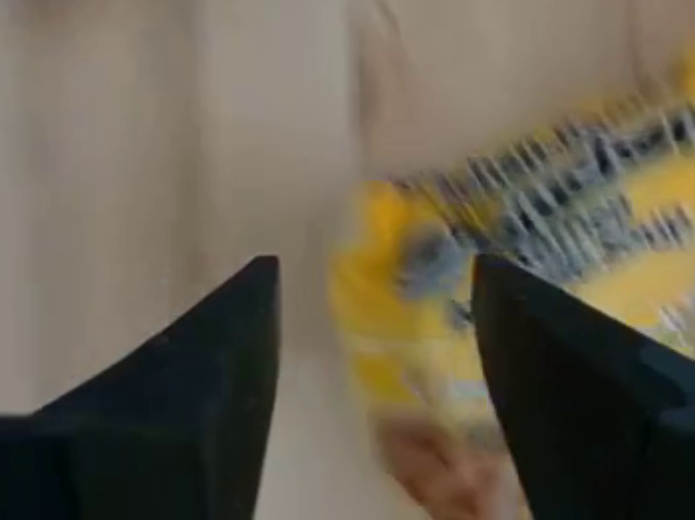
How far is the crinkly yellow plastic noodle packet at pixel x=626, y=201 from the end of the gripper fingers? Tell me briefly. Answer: It measures 7.1 centimeters.
